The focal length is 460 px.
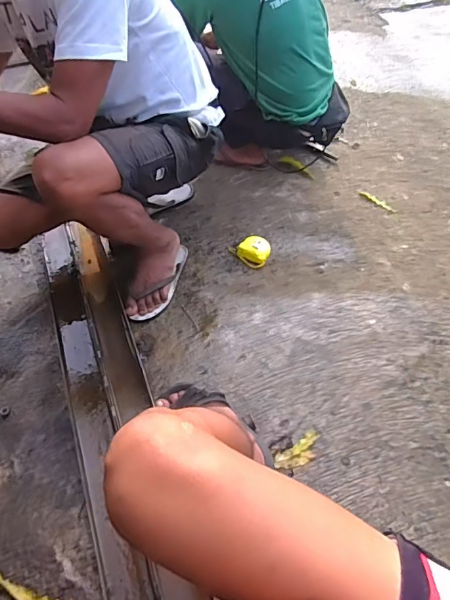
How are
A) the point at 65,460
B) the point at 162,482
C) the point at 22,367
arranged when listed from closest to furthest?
the point at 162,482 < the point at 65,460 < the point at 22,367

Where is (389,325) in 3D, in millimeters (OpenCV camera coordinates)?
(414, 63, 1151)

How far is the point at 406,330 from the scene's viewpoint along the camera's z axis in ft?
3.769

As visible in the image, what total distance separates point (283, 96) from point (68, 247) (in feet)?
2.259

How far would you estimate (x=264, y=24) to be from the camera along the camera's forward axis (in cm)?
107.0

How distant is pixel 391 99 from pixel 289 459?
167.8 cm

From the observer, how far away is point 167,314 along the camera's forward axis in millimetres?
1101

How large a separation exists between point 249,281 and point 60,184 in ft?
1.868

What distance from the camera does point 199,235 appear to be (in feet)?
4.140

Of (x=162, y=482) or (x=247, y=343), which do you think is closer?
(x=162, y=482)

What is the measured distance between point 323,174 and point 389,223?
0.275m

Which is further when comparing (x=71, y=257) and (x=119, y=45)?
(x=71, y=257)

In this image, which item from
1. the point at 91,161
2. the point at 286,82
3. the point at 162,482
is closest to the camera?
the point at 162,482

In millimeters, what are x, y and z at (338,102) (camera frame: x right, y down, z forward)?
(344, -600, 1325)

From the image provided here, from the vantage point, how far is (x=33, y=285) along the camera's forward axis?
114.0 centimetres

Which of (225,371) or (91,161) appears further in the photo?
(225,371)

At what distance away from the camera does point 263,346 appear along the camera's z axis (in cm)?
106.5

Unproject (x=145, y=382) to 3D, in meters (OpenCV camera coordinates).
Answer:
(-0.160, 0.163, 0.969)

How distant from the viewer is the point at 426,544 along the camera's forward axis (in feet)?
2.772

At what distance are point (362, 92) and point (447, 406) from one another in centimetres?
141.9

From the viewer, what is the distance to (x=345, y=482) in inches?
34.96

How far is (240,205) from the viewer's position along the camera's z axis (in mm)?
1351

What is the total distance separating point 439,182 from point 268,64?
33.60 inches
